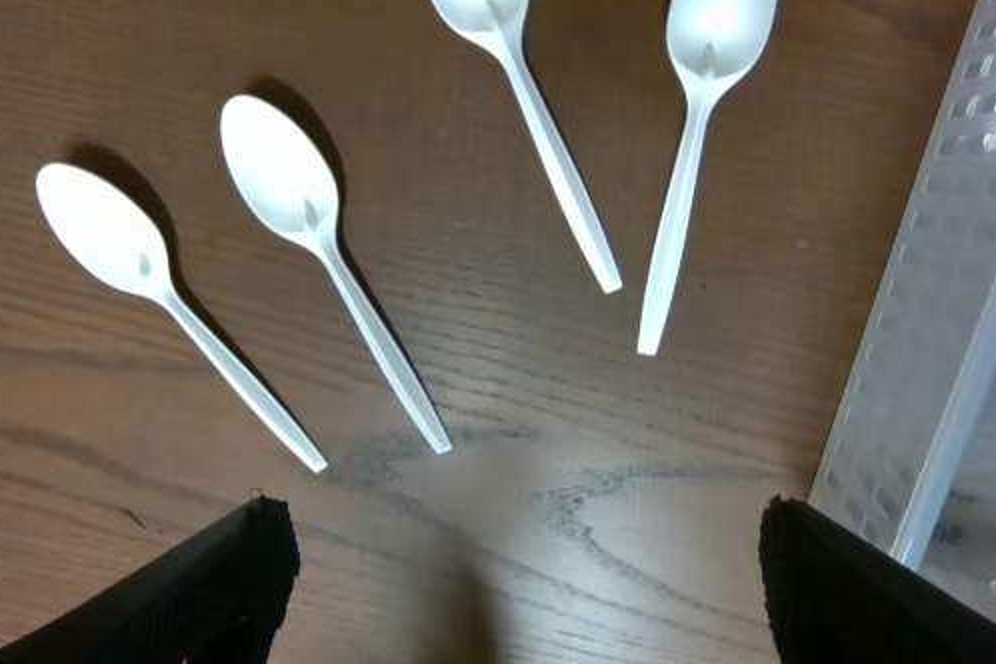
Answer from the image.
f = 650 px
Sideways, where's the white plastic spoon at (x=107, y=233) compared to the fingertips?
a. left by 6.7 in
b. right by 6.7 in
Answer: a
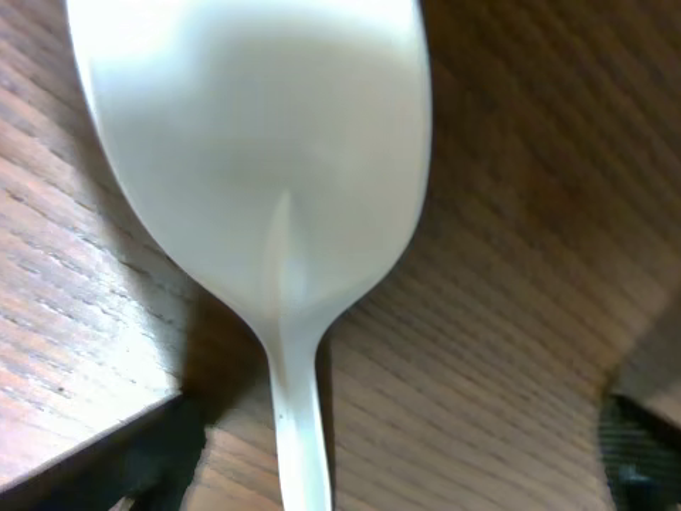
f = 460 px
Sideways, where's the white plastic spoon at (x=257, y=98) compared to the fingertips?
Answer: Left by 0.6 in.
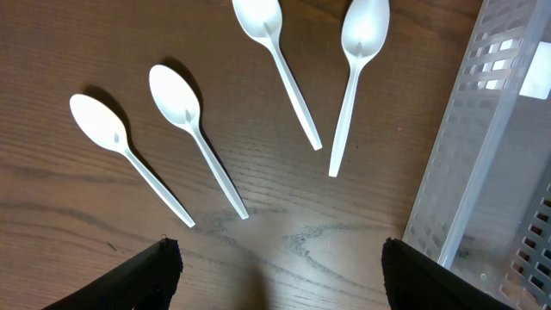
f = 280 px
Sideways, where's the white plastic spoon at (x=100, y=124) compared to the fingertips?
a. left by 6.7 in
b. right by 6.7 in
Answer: a
